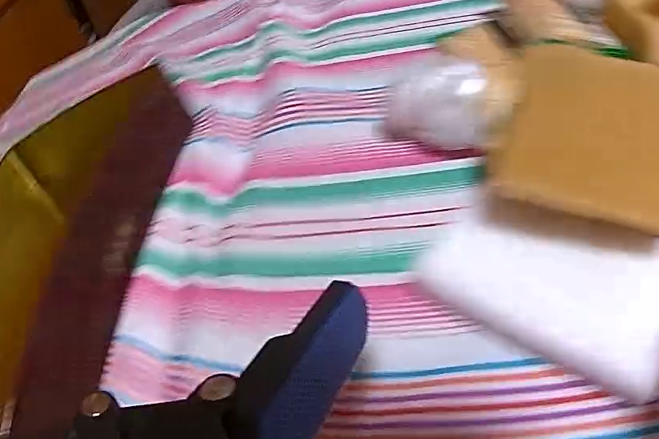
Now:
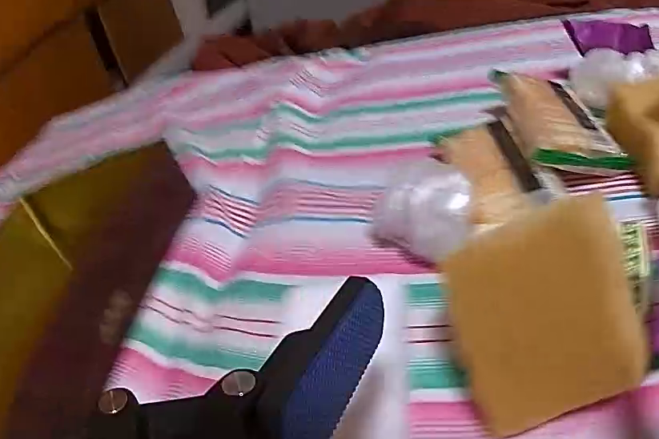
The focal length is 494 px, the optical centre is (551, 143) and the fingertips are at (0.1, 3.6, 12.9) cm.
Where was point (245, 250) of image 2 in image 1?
[250, 161]
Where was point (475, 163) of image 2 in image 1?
[479, 56]
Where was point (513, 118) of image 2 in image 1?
[511, 16]
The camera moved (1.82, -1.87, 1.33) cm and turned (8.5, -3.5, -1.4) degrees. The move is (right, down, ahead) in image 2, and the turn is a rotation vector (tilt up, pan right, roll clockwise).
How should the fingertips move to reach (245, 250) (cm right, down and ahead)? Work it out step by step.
Same point in image 1: (250, 161)
Lens distortion: too large to triangulate
Estimated depth ~ 24.7 cm
Right of the camera ~ -18.2 cm
Down from the camera ~ 6.3 cm
From the fingertips = (right, down, depth) - fingertips = (-18.2, 6.3, 24.7) - (0.1, 3.6, 12.9) = (-18.3, 2.7, 11.8) cm
Is that point where the fingertips would close? no
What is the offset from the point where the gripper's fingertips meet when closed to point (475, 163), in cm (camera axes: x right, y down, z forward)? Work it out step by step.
Same point in image 1: (479, 56)
Lens distortion: small
With the camera's turn undone = (479, 56) rotated by (-8.5, 3.5, 1.4) degrees = (512, 129)
Parallax in x = 512 - 475 = 37 px
Pixels from centre = 512 - 551 = -39 px
Depth = (focal length * move right - pixels from centre * move ahead) / parallax = (494 * 1.82 - (-39) * 1.33) / 37 = (899.08 - (-51.87)) / 37 = 950.95 / 37 = 25.7 cm
Right of the camera = (x - centre x) * depth / focal length = (475 - 551) * 25.7 / 494 = -4.0 cm
Down from the camera = (y - centre y) * depth / focal length = (163 - 143) * 25.7 / 494 = 1.0 cm
From the fingertips = (right, down, depth) - fingertips = (-4.0, 1.0, 25.7) - (0.1, 3.6, 12.9) = (-4.1, -2.6, 12.8) cm
Is that point where the fingertips would close? no
